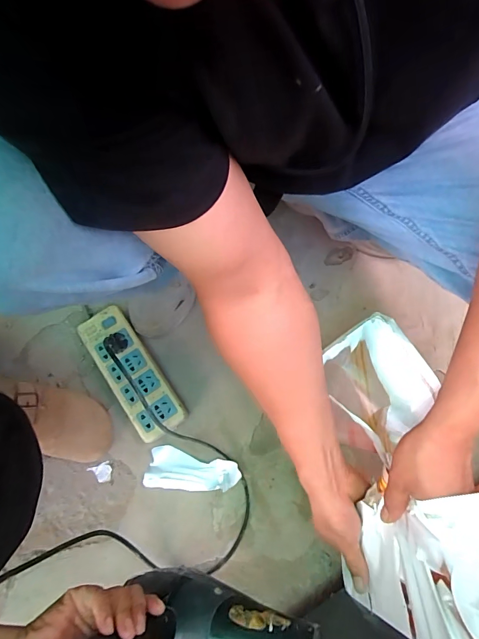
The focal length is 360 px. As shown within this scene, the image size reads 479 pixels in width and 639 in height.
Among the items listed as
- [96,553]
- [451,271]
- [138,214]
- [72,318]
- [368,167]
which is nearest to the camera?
[138,214]

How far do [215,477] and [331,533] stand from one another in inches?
9.03

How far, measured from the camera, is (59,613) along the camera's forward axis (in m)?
0.337

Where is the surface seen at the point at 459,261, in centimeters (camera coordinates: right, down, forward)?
(24.1, -6.3, 38.8)

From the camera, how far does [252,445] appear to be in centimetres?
60.2

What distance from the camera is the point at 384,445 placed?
1.424ft

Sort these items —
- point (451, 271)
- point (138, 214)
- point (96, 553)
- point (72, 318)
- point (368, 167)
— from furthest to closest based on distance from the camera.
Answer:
point (72, 318)
point (96, 553)
point (451, 271)
point (368, 167)
point (138, 214)

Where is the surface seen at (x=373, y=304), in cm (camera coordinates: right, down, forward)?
(25.0, -2.7, 66.5)

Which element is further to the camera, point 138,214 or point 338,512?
point 338,512

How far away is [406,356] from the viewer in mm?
478

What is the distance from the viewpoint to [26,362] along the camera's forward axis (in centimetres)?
62.7

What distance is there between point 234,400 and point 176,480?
0.152m

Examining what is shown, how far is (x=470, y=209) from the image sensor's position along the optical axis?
356 millimetres

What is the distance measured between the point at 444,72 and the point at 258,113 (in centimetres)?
11.2

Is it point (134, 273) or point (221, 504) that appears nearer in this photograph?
point (134, 273)

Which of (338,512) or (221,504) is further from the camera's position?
(221,504)

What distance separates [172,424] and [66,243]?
40.2 cm

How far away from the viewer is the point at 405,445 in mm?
357

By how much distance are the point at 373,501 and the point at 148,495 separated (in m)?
0.346

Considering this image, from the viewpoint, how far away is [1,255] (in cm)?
21.4

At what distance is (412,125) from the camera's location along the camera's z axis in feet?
0.797

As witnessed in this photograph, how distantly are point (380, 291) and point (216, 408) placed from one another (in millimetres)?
368

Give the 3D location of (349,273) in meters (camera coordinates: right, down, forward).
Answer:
(0.210, -0.087, 0.684)
